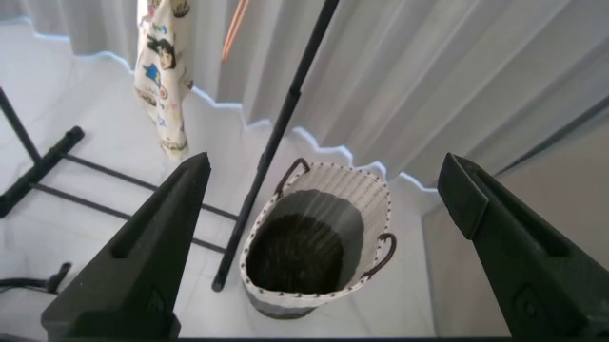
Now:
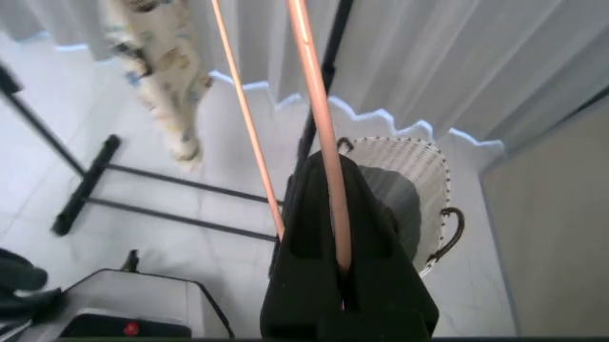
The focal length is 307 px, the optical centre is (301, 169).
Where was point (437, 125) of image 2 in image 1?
[390, 168]
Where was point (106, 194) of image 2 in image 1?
[57, 183]
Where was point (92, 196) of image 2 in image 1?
[42, 183]
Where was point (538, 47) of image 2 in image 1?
[476, 113]
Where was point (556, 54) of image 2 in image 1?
[489, 121]
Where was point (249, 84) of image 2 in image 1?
[225, 103]
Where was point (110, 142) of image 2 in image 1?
[73, 133]
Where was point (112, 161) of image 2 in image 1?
[71, 153]
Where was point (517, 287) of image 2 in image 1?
[444, 324]
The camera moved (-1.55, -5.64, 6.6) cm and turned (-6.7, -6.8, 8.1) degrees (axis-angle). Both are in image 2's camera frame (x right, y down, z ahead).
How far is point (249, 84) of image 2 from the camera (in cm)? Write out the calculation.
In image 1: (225, 103)
Lens distortion: small
Corrected for the turn = (225, 103) rotated by (6.7, 6.8, -8.1) degrees = (250, 76)
Parallax in y = 76 − 84 = -8 px, too small to triangulate
Depth ≈ 139.1 cm
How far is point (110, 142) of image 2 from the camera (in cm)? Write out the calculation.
In image 1: (73, 133)
Lens distortion: small
Corrected for the turn = (73, 133) rotated by (6.7, 6.8, -8.1) degrees = (118, 129)
Parallax in y = 129 − 142 = -13 px
Pixels from centre = 129 − 169 = -40 px
Depth = (focal length × move down − pixels from centre × move ahead) / parallax = (307 × (-5.64) − (-40) × 6.6) / (-13) = (-1731.48 − (-264)) / (-13) = -1467.48 / (-13) = 112.9 cm
